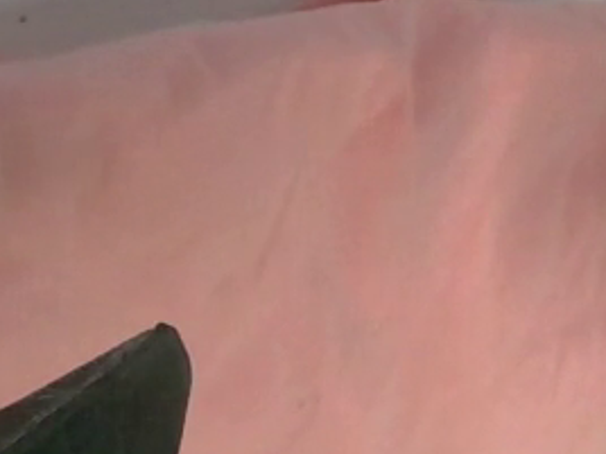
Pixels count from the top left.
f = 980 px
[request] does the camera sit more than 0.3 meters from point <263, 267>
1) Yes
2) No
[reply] 2)
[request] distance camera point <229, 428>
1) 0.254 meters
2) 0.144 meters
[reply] 1)
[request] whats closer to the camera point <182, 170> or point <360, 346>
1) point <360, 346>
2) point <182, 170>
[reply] 2)
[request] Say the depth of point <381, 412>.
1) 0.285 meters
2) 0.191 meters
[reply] 1)
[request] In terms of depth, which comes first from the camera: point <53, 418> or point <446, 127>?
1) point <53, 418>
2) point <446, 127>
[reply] 1)
